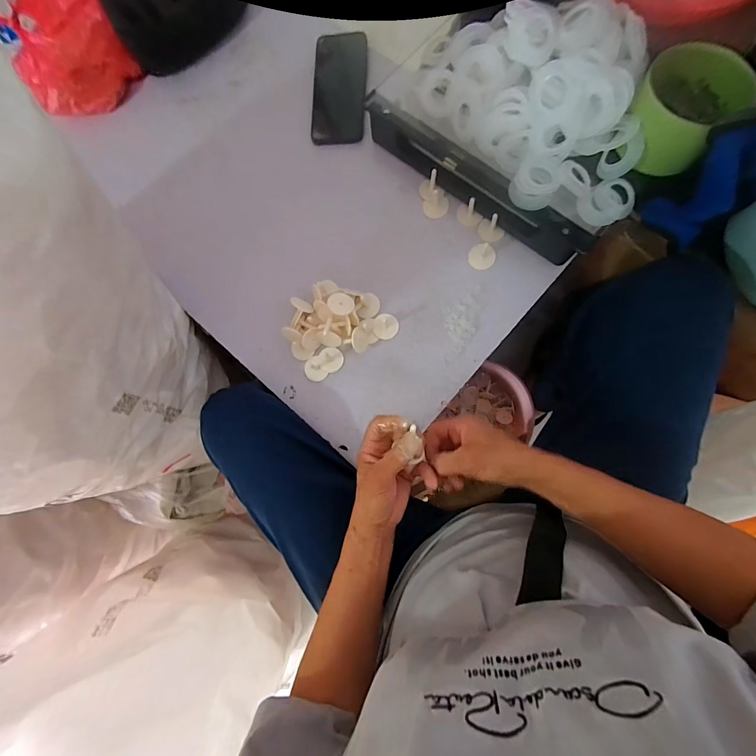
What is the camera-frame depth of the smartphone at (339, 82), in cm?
53.1
